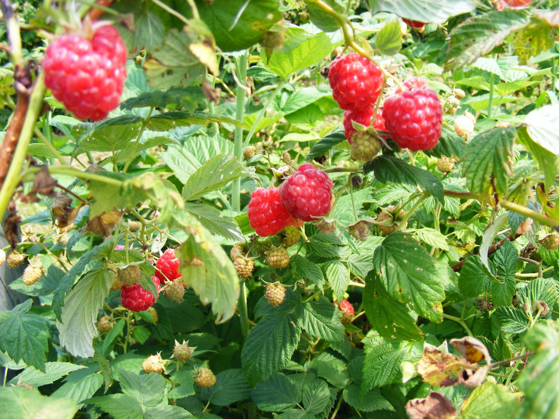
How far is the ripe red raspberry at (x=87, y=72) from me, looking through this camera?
14.3 centimeters

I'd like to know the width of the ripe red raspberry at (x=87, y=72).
2.1 centimeters

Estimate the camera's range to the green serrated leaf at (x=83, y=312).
24.2 centimeters

